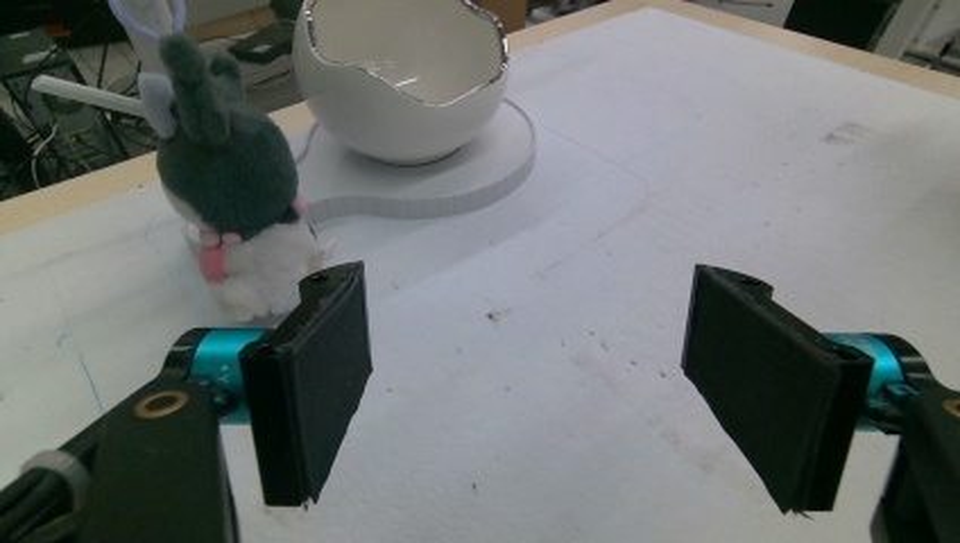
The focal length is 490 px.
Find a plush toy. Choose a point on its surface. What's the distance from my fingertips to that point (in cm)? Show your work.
Where the fingertips would meet: pixel (522, 304), depth ≈ 11.4 cm
Plush toy: pixel (225, 157), depth ≈ 20.6 cm
Ahead = object depth − fingertip depth = 20.6 − 11.4 = 9.2 cm
Right of the fingertips ≈ -11.7 cm
Down from the fingertips ≈ -5.6 cm
Straight-line distance = √(ahead² + right² + down²) = √(9.2² + (-11.7)² + (-5.6)²) = 15.9 cm
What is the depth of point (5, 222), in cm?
33.5
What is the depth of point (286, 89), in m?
1.801
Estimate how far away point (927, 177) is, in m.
0.352
